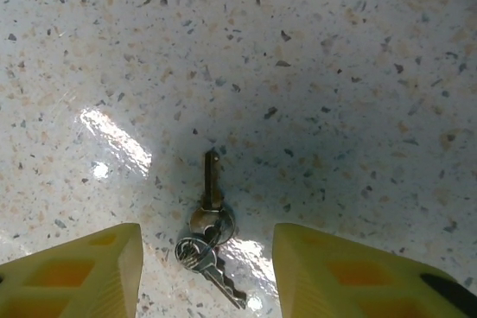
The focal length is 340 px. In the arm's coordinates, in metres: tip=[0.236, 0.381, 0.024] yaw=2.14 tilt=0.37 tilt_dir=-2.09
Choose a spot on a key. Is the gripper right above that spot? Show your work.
Key: at (210, 175)
Spot straight below the gripper: (213, 220)
Gap right in the picture ≈ 0.000 m
Gap up in the picture ≈ 0.014 m
Picture right, in the arm's axes = (cos(yaw), sin(yaw)) = (cos(2.14), sin(2.14)) = (-0.539, 0.842)
Picture up, in the arm's axes = (-sin(yaw), cos(yaw)) = (-0.842, -0.539)
Move = gap right · picture right + gap up · picture up = 0.000 · (-0.539, 0.842) + 0.014 · (-0.842, -0.539) = (-0.012, -0.008) m
Goal = tip + move = (0.236, 0.381) + (-0.012, -0.008) = (0.224, 0.373) m
Length of the move = √((-0.012)² + (-0.008)²) = 0.014 m
Lined up (within 0.02 m)? 0.014 < 0.02, so yes
